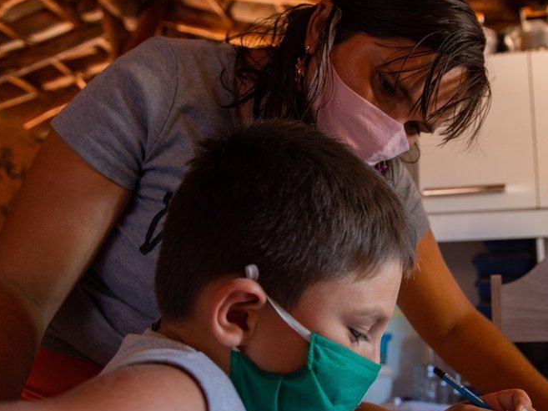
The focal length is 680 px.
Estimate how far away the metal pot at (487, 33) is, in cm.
289.9
